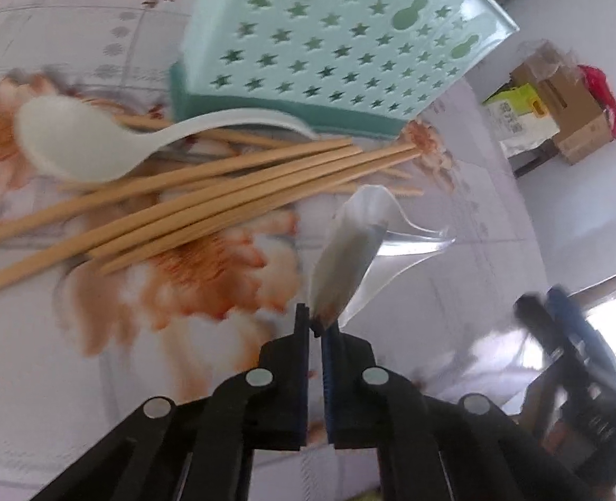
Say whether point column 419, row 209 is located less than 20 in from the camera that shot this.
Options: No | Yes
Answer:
Yes
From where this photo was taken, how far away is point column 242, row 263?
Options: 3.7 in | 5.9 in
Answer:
5.9 in
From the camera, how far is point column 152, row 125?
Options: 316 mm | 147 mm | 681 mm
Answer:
147 mm
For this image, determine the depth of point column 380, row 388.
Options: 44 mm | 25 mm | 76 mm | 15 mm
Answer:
76 mm
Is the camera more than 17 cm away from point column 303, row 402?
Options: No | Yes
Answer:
No
